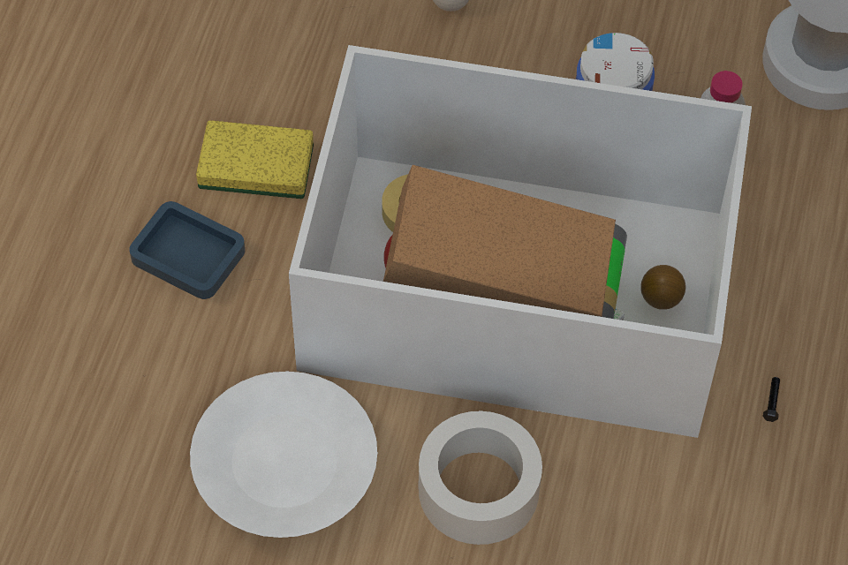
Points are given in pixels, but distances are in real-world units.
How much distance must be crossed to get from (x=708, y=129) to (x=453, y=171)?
27.4cm

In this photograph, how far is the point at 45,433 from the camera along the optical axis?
1.95 meters

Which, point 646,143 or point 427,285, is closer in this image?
point 427,285

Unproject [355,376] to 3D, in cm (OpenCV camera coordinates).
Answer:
(-6.4, 8.8, 197.6)

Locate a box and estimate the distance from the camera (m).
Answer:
(498, 244), 1.885 m

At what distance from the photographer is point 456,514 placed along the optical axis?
6.091ft

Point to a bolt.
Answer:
(772,401)

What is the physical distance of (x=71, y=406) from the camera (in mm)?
1966

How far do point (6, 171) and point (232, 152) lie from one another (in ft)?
0.75

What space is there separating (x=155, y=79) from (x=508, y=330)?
1.752 feet

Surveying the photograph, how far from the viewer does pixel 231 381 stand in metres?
1.98

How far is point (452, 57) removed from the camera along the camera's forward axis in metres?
2.19

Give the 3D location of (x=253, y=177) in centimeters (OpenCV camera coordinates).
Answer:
(-16.7, -10.3, 207.8)

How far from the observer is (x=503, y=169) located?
209.0 cm

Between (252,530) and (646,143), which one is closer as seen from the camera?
(252,530)

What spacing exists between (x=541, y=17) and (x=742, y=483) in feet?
1.88

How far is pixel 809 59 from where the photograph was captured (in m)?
2.14

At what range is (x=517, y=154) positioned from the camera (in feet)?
6.78
